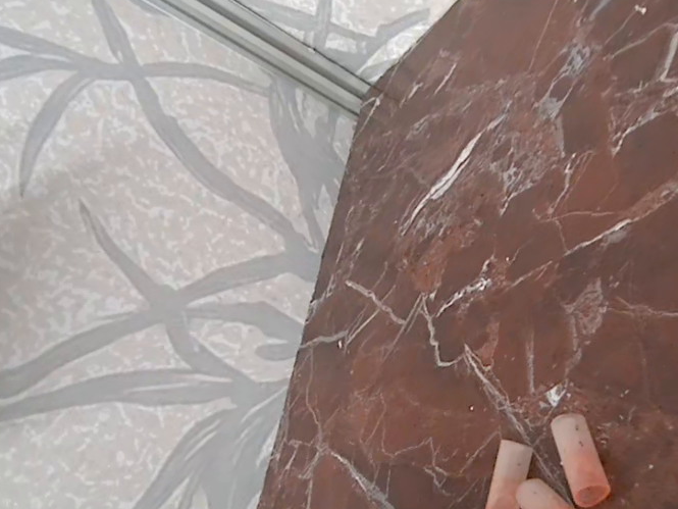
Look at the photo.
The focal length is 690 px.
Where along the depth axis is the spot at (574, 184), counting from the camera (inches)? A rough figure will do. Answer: Close to 15 inches.
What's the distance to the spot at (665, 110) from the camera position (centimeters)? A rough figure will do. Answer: Close to 33 centimeters.
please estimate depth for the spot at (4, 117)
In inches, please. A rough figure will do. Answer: Roughly 27 inches from the viewpoint.
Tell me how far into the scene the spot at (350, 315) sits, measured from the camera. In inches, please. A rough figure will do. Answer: Depth: 23 inches.
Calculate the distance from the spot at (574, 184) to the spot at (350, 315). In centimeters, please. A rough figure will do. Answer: It comes to 26 centimeters.
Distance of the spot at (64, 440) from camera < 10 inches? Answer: no
